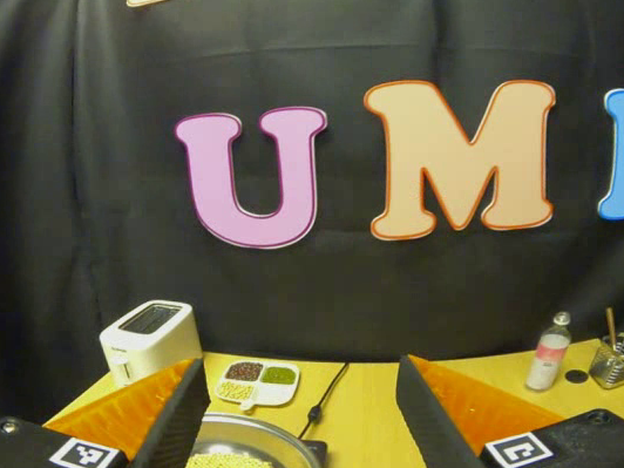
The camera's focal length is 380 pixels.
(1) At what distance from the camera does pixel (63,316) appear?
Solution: Measured from the camera, pixel (63,316) is 72.4 cm away.
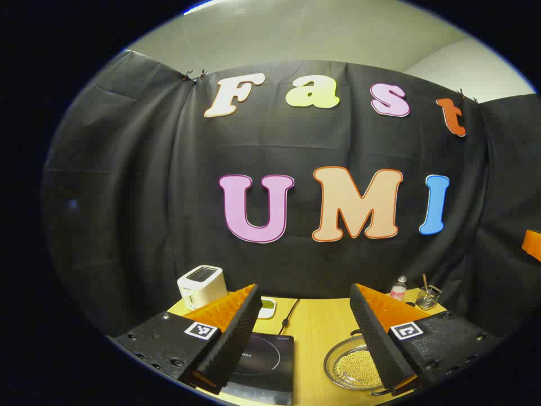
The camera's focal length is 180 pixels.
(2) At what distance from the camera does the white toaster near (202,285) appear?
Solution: Measured from the camera, the white toaster near (202,285) is 54.6 cm away.
